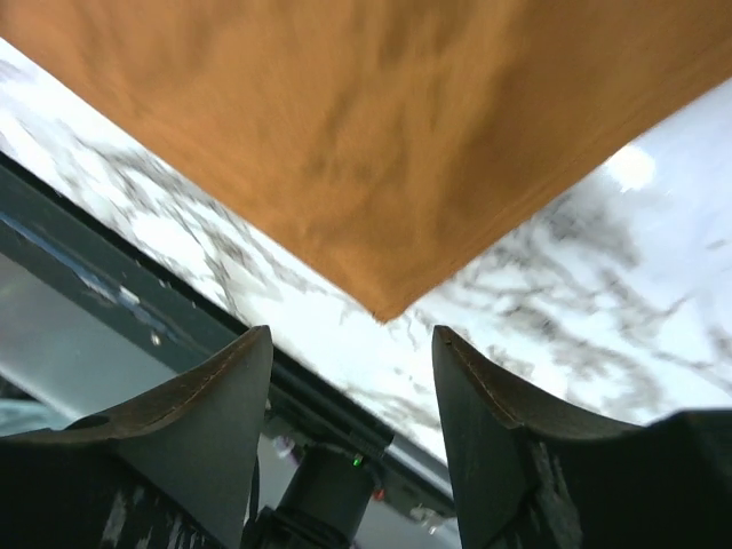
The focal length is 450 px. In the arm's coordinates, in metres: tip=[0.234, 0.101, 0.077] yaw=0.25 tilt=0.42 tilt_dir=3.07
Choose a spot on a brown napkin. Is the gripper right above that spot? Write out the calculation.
Brown napkin: pixel (384, 134)
Going straight down, the gripper lands at: (411, 230)
Offset right in the picture ≈ -0.012 m
Offset up in the picture ≈ 0.041 m
Picture right, in the arm's axes = (cos(yaw), sin(yaw)) = (cos(0.25), sin(0.25)) = (0.969, 0.247)
Picture up, in the arm's axes = (-sin(yaw), cos(yaw)) = (-0.247, 0.969)
Move = offset right · picture right + offset up · picture up = -0.012 · (0.969, 0.247) + 0.041 · (-0.247, 0.969) = (-0.022, 0.037) m
New position = tip + move = (0.234, 0.101) + (-0.022, 0.037) = (0.212, 0.138) m
Distance to move = √((-0.022)² + 0.037²) = 0.043 m
Lined up (within 0.02 m)? 0.043 ≥ 0.02, so no
